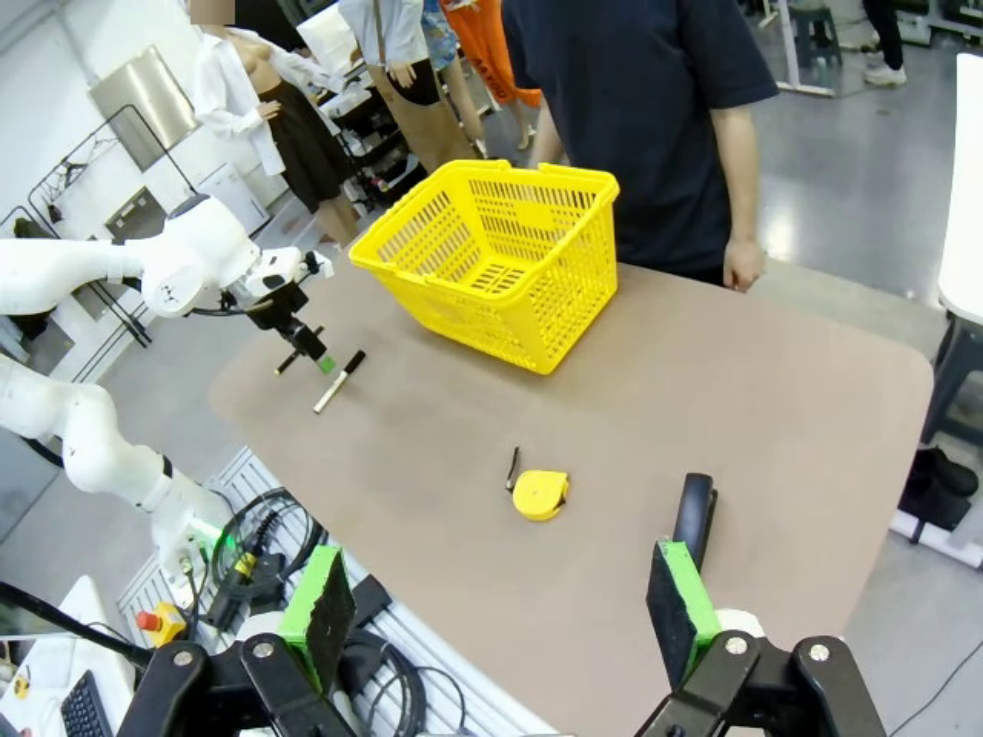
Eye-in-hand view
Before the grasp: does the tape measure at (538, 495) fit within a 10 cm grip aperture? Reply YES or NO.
YES
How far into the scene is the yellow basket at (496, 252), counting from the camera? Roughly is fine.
97 cm
